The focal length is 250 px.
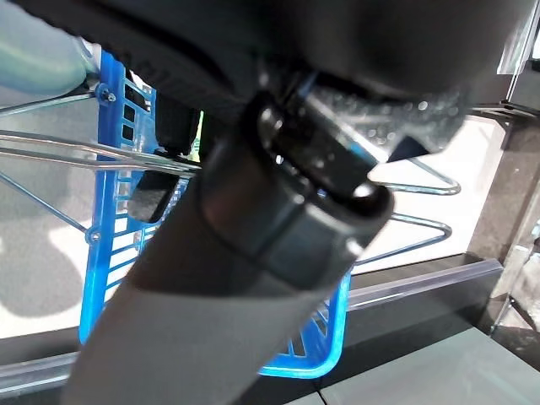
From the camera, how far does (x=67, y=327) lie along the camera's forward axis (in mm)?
542

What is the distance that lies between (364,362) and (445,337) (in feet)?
1.378

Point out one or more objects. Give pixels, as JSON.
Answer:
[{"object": "wire handle", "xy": [51, 155]}]

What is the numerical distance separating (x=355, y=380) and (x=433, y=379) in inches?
10.47

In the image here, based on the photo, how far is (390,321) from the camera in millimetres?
793

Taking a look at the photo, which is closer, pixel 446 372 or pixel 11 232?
pixel 11 232

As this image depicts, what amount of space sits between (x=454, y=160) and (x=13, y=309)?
126.2 cm

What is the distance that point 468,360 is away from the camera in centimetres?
89.9

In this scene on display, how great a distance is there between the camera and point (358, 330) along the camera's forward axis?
74.3cm

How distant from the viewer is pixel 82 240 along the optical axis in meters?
0.500

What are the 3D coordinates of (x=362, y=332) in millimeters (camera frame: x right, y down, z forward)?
(268, 349, 756)

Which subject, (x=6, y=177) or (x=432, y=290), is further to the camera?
(x=432, y=290)

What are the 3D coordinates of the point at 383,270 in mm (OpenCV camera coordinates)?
(392, 192, 894)

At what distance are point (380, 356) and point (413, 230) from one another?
0.445 metres

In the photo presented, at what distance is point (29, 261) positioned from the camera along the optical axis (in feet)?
1.562

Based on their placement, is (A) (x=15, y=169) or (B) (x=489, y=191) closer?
(A) (x=15, y=169)

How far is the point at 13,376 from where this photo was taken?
0.427 meters

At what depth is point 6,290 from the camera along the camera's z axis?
475mm
